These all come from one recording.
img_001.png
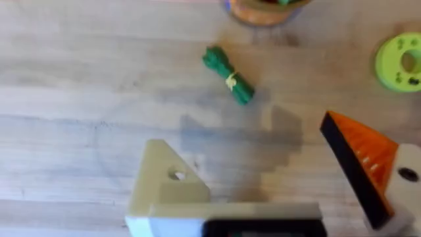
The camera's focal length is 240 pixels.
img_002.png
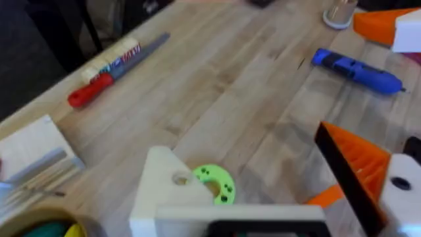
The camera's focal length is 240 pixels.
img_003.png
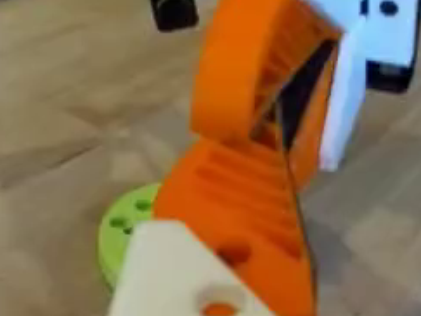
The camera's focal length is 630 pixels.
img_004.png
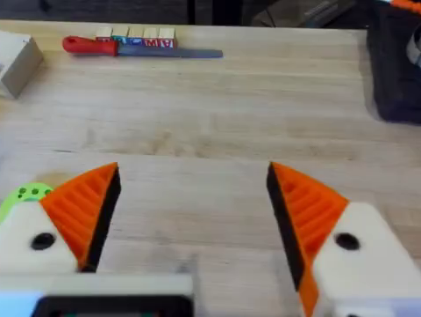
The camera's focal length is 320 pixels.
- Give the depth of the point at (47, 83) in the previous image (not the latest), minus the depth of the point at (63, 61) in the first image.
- 11.4 centimetres
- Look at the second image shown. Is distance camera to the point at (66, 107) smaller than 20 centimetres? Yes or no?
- no
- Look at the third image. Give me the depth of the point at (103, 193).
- about 41.0 centimetres
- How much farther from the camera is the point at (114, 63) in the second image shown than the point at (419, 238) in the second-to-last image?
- 16.1 centimetres
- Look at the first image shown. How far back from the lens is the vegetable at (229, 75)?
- about 36.5 centimetres
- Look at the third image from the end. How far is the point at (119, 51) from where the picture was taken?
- about 57.8 centimetres
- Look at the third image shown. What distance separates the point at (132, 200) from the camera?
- about 37.8 centimetres
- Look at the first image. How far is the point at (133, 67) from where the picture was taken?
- about 38.3 centimetres
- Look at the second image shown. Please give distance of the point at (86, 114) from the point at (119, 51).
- about 17.6 centimetres
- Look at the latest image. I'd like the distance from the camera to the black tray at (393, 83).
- about 52.5 centimetres
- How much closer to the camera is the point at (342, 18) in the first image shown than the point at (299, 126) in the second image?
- 13.6 centimetres
